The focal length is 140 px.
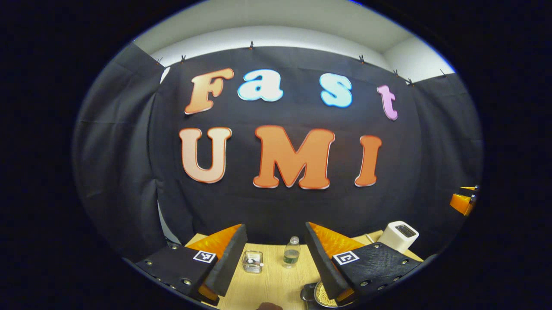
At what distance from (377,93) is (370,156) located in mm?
296

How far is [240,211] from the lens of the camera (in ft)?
1.52

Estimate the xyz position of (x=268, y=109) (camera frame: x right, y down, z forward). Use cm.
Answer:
(-2.0, -16.5, 39.1)

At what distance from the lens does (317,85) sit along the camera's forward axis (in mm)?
381

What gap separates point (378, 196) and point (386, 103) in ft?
1.45

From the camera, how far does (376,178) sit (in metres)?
0.43

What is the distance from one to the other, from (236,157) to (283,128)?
0.579ft

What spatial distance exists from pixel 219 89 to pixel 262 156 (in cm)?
29.6

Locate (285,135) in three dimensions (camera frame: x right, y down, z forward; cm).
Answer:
(3.0, -7.3, 40.0)

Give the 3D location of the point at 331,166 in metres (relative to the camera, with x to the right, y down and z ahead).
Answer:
(0.183, 0.033, 0.421)

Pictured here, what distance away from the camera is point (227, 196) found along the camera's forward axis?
1.466 feet

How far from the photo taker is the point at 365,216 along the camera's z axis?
0.46 meters

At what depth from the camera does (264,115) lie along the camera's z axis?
39.5cm

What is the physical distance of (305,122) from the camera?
399 millimetres

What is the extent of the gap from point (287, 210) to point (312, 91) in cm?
46.6

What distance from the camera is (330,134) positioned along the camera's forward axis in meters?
0.40

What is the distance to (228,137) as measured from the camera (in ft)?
1.32

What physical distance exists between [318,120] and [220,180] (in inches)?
15.19
